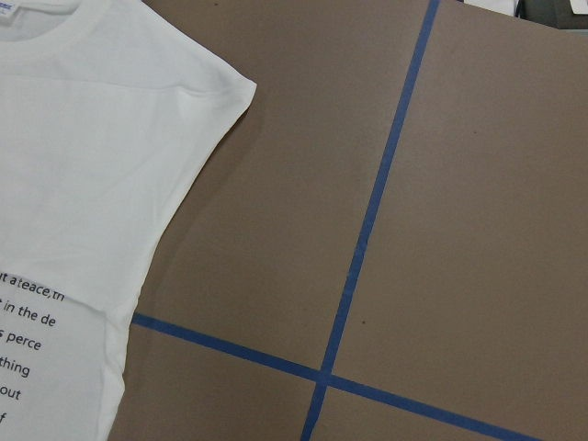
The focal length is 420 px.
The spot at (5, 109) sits 0.416 m from the camera.
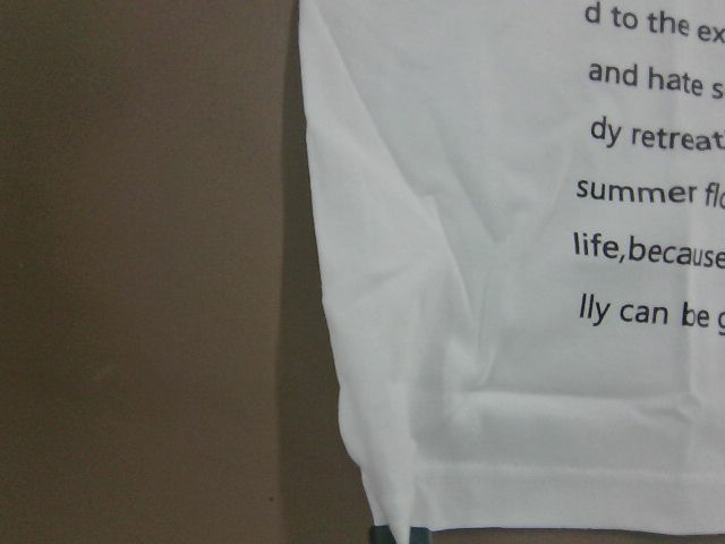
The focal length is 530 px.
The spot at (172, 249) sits 0.175 m from the camera.
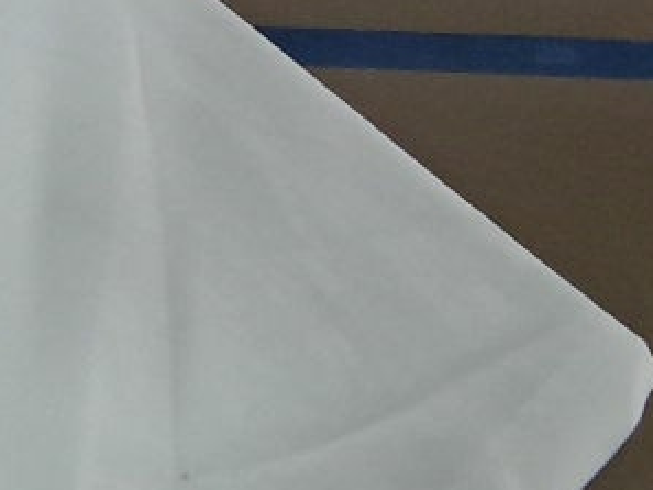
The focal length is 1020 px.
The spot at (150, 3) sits 0.244 m from the camera.
